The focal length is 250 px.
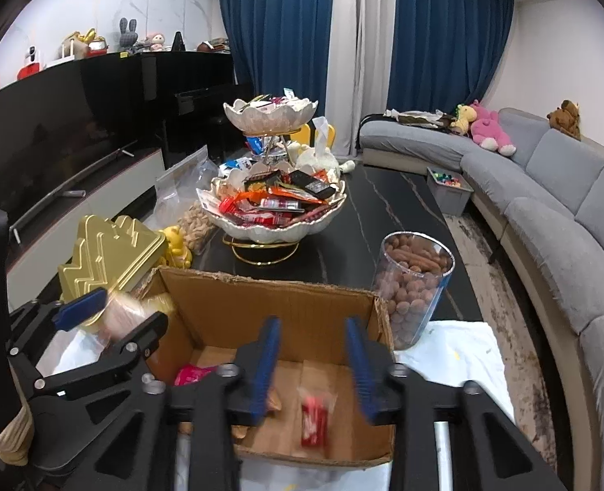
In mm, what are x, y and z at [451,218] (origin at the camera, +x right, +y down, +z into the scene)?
(950, -180, 1415)

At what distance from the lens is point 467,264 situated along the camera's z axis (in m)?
1.068

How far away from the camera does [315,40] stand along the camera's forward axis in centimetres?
180.3

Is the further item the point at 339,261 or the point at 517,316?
the point at 517,316

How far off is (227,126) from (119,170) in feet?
3.156

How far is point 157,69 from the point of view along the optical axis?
1.236 metres

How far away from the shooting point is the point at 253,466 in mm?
198

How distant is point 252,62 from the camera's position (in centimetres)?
202.4

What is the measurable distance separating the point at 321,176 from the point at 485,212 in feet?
3.854

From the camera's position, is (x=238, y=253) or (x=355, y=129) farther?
(x=355, y=129)

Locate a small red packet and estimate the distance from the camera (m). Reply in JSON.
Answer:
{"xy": [315, 421], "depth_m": 0.232}

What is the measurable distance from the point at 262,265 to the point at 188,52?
206.7cm

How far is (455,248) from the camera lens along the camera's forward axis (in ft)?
1.725

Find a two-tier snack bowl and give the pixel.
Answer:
(268, 225)

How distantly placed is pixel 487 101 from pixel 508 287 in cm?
210.4

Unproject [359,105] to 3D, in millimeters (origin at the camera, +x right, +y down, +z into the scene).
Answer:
(524, -1331, 2089)

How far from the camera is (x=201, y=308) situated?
26.6 centimetres

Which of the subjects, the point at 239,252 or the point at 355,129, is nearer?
the point at 239,252

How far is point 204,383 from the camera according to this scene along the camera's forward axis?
6.6 cm
